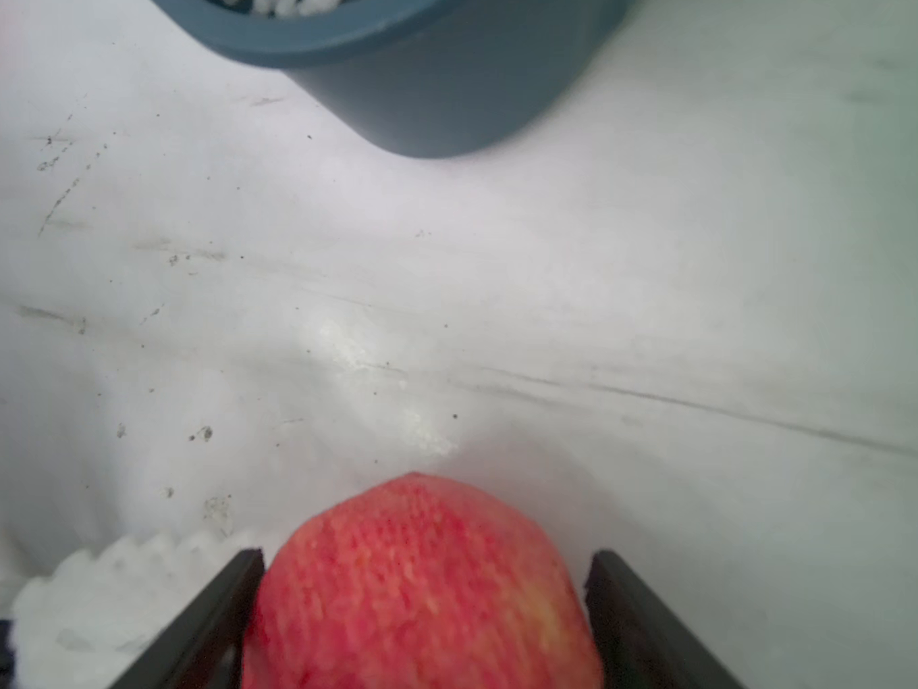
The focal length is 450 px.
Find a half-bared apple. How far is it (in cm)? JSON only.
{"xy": [423, 633], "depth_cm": 7.0}
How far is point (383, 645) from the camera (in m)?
0.07
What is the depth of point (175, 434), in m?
0.15
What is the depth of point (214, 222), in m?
0.16
